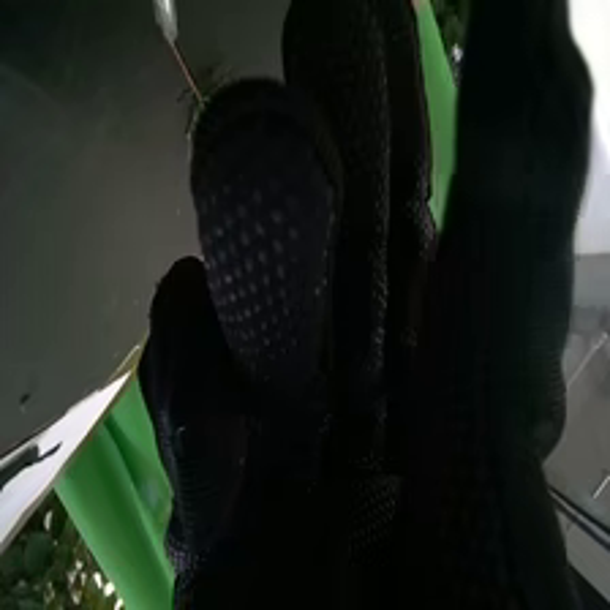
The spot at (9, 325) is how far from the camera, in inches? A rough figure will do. 5 in.
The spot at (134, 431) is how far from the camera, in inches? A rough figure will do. 49 in.
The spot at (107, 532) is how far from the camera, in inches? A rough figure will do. 50 in.
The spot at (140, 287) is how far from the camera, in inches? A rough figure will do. 8 in.
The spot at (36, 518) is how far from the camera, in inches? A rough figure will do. 94 in.
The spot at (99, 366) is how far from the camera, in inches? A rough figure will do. 9 in.
